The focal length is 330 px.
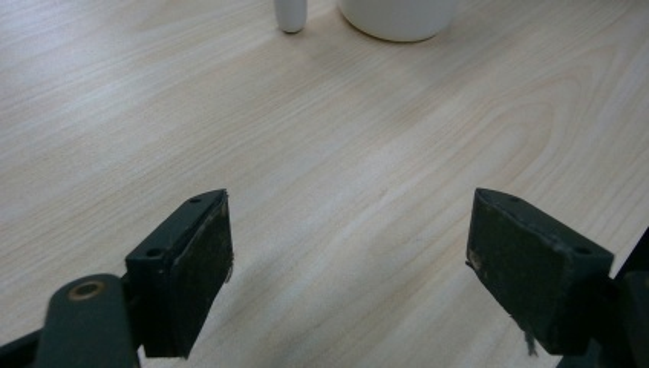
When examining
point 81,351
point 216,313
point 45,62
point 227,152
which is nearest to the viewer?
point 81,351

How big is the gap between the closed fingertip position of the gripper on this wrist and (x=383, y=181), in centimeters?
3.3

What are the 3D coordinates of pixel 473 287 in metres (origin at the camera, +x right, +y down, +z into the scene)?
(0.054, 0.038, 0.121)

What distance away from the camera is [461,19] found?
0.206 meters

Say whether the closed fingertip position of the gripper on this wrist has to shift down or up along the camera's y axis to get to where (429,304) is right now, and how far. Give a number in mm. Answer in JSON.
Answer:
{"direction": "down", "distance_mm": 35}

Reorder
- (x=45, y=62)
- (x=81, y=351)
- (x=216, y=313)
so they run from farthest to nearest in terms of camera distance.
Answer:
(x=45, y=62), (x=216, y=313), (x=81, y=351)

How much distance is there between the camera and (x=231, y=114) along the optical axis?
0.513 feet

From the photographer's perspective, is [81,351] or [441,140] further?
[441,140]

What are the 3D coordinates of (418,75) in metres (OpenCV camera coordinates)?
(0.050, -0.058, 0.177)

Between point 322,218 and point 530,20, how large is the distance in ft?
0.633

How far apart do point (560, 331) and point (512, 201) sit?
0.102 ft

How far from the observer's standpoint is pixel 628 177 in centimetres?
15.0

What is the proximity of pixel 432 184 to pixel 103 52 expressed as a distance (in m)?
0.179

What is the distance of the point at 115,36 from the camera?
7.10 inches

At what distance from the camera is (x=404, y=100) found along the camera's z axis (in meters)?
0.167

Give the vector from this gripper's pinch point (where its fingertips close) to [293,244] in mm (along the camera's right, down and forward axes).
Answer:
(-21, 15, 12)

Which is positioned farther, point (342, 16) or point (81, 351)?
point (342, 16)

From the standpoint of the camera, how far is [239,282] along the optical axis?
0.383ft

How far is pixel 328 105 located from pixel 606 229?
131 millimetres

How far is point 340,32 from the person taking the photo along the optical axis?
0.631ft

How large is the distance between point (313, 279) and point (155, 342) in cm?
6.2

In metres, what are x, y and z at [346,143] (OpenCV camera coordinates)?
(0.010, -0.018, 0.151)

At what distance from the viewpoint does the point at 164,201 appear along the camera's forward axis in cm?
13.1

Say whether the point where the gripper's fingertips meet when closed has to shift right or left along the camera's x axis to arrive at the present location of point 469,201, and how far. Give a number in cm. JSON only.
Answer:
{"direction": "right", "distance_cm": 5.1}

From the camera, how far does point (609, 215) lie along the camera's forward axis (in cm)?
14.0

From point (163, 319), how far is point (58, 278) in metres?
0.079

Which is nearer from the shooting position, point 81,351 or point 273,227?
point 81,351
